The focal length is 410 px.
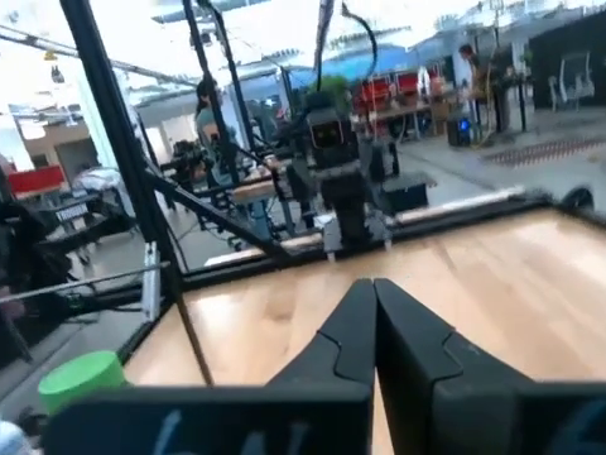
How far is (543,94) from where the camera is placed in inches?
174.56

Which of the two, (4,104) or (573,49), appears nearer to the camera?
(573,49)

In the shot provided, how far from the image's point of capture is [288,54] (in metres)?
4.504

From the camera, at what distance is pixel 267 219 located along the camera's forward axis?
2213 millimetres

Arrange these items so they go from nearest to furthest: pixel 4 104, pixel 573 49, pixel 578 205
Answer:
pixel 578 205, pixel 573 49, pixel 4 104

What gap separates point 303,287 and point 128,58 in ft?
15.800

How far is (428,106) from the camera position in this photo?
526.6 cm

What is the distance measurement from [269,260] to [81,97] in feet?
15.951

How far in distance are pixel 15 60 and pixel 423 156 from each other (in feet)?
15.725

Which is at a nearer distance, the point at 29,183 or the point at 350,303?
the point at 350,303

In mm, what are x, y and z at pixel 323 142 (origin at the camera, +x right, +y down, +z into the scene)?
(32, -126, 601)

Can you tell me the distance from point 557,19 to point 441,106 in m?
1.589

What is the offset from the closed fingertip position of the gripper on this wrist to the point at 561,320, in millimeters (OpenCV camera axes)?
(253, 80, 298)

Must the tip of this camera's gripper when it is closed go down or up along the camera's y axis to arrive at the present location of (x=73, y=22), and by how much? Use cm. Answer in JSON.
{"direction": "up", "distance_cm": 34.6}

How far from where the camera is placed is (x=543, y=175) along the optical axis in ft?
13.732

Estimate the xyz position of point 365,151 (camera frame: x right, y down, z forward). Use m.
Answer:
(0.094, -0.113, 0.598)

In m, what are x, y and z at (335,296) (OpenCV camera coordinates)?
(0.050, 0.104, 0.615)

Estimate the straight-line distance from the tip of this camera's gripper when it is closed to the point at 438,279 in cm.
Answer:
49.9

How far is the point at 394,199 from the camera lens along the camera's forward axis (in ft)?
8.456

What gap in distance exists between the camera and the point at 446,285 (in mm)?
548

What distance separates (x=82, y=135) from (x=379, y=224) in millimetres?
4941

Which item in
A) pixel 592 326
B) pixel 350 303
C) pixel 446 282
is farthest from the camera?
pixel 446 282

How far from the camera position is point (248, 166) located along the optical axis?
8.815 feet

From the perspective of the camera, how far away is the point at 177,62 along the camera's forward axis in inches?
188.39

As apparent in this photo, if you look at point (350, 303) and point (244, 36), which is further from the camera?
point (244, 36)

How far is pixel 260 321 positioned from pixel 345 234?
248 mm

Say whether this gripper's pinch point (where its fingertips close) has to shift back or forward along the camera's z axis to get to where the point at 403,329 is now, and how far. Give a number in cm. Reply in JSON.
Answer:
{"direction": "back", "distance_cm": 3.4}
